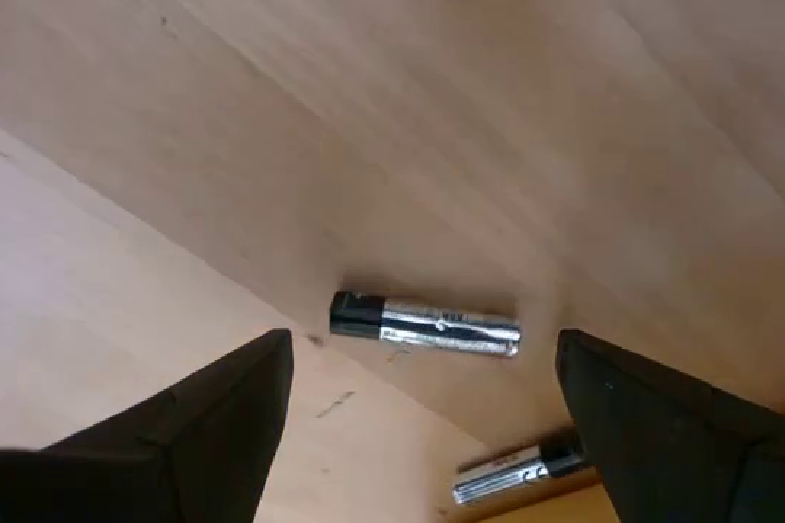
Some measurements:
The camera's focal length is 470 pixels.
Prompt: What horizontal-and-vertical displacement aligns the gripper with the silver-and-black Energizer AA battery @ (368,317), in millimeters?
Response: It needs 16 millimetres to the left and 6 millimetres up.

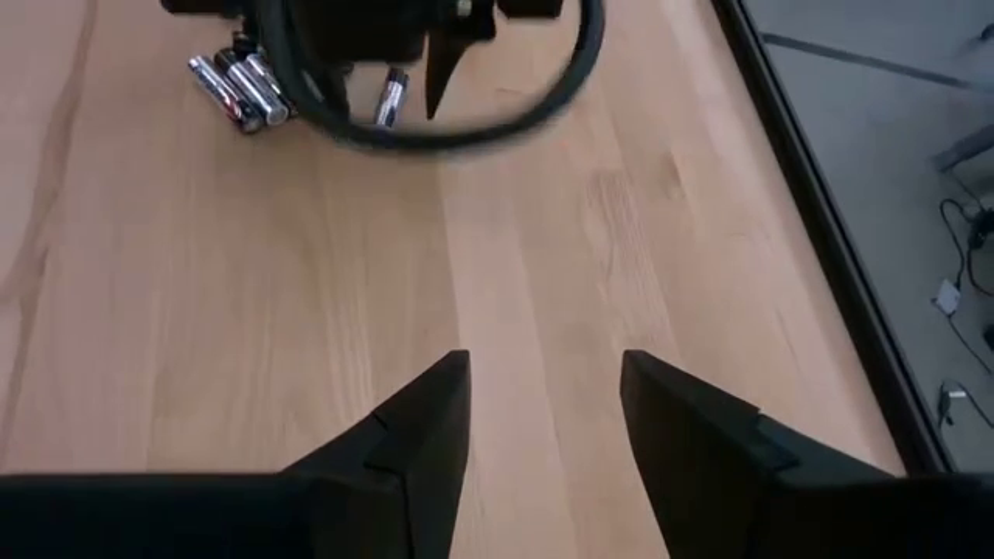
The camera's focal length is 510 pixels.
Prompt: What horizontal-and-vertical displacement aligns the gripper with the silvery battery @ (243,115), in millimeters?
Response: It needs 150 millimetres to the left and 46 millimetres up.

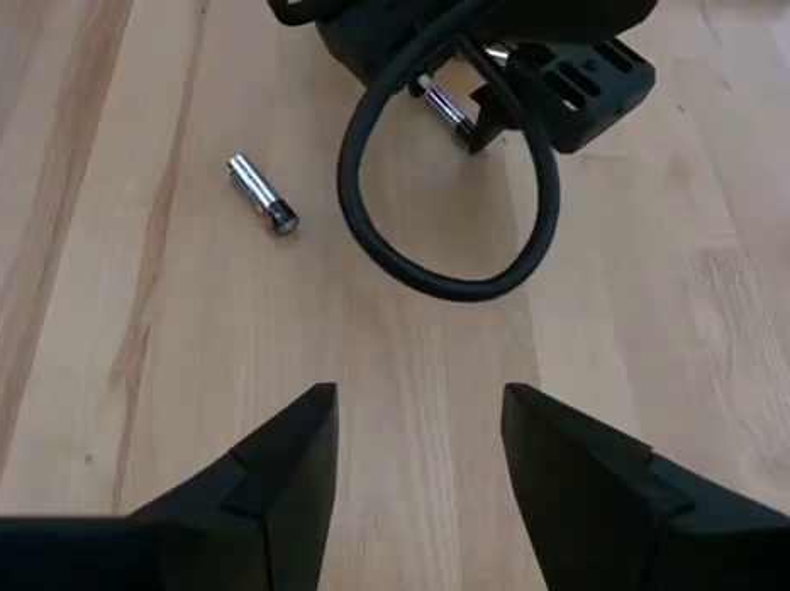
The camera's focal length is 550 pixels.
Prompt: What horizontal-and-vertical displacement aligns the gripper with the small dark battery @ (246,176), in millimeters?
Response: It needs 76 millimetres to the left and 20 millimetres up.

